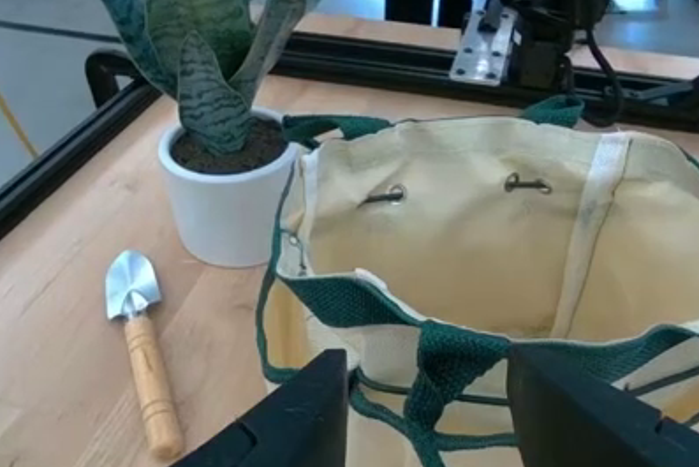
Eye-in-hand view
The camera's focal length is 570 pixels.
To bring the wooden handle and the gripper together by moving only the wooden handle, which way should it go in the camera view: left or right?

right

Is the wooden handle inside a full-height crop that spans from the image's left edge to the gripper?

yes

